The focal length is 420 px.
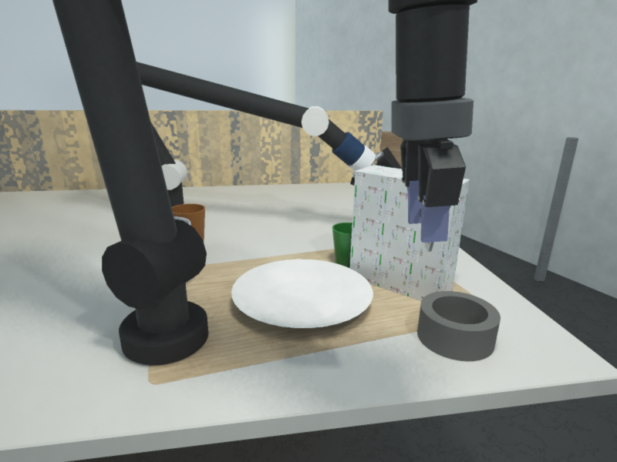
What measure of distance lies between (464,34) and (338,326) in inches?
17.20

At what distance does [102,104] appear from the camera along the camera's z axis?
0.46m

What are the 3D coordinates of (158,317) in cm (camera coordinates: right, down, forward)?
(-19.6, 11.3, 54.3)

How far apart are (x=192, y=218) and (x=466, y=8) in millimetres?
629

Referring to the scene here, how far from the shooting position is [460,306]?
632 millimetres

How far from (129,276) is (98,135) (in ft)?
0.55

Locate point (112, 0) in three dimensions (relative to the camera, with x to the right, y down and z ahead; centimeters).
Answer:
(-21.1, -25.0, 45.0)

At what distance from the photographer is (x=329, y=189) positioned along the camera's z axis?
4.551ft

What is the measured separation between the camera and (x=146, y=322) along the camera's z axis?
0.55 meters

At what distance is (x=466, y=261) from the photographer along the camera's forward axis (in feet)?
2.84

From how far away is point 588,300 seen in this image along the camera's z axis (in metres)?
2.37

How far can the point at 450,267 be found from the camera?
0.69 meters

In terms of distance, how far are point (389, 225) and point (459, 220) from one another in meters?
0.11

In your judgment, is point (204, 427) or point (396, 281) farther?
point (396, 281)

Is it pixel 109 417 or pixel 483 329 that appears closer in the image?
pixel 109 417

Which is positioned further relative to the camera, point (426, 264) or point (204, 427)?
point (426, 264)

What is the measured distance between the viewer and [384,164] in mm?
887

